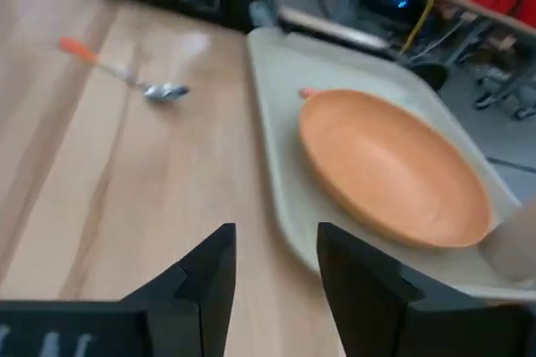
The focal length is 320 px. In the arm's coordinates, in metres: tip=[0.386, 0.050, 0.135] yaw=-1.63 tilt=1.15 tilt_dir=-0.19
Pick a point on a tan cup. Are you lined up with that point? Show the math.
Tan cup: pixel (522, 244)
Spot straight below the gripper: (205, 350)
Gap right in the picture ≈ 0.295 m
Gap up in the picture ≈ 0.107 m
Picture right, in the arm's axes = (cos(yaw), sin(yaw)) = (cos(-1.63), sin(-1.63)) = (-0.059, -0.998)
Picture up, in the arm's axes = (-sin(yaw), cos(yaw)) = (0.998, -0.059)
Move = gap right × picture right + gap up × picture up = 0.295 × (-0.059, -0.998) + 0.107 × (0.998, -0.059) = (0.089, -0.301) m
New position = tip + move = (0.386, 0.050) + (0.089, -0.301) = (0.475, -0.251) m
Distance to move = √(0.089² + (-0.301)²) = 0.314 m
Lined up (within 0.02 m)? 0.314 ≥ 0.02, so no
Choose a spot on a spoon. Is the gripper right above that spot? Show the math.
Spoon: pixel (167, 92)
Spot straight below the gripper: (205, 350)
Gap right in the picture ≈ -0.066 m
Gap up in the picture ≈ 0.244 m
Picture right, in the arm's axes = (cos(yaw), sin(yaw)) = (cos(-1.63), sin(-1.63)) = (-0.059, -0.998)
Picture up, in the arm's axes = (-sin(yaw), cos(yaw)) = (0.998, -0.059)
Move = gap right × picture right + gap up × picture up = -0.066 × (-0.059, -0.998) + 0.244 × (0.998, -0.059) = (0.247, 0.051) m
New position = tip + move = (0.386, 0.050) + (0.247, 0.051) = (0.633, 0.101) m
Distance to move = √(0.247² + 0.051²) = 0.252 m
Lined up (within 0.02 m)? 0.252 ≥ 0.02, so no
